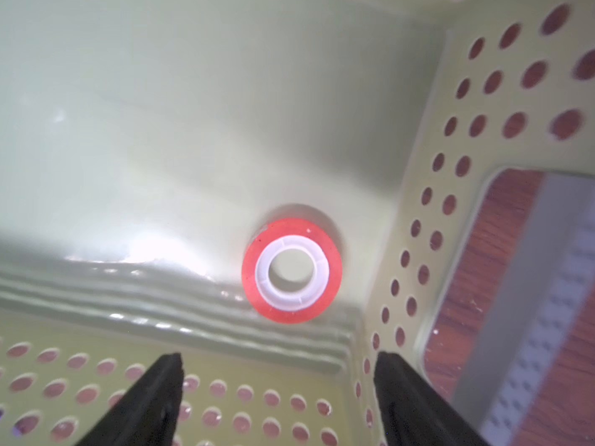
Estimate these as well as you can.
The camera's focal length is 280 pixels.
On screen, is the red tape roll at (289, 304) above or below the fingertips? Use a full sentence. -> In the image, the red tape roll at (289, 304) is above the fingertips.
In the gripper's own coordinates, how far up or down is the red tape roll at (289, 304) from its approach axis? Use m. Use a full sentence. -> The gripper's vertical error to the red tape roll at (289, 304), expressed in its own frame, is 0.027 m down.
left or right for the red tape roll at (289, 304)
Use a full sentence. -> The side of the gripper that the red tape roll at (289, 304) is on is the right.
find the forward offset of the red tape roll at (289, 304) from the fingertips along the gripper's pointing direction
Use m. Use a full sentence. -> In the pointing direction, the distance still to close between the jaws and the red tape roll at (289, 304) is 0.058 m.
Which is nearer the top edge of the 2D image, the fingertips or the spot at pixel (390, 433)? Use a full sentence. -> The fingertips are closer to the top edge than the spot at pixel (390, 433).
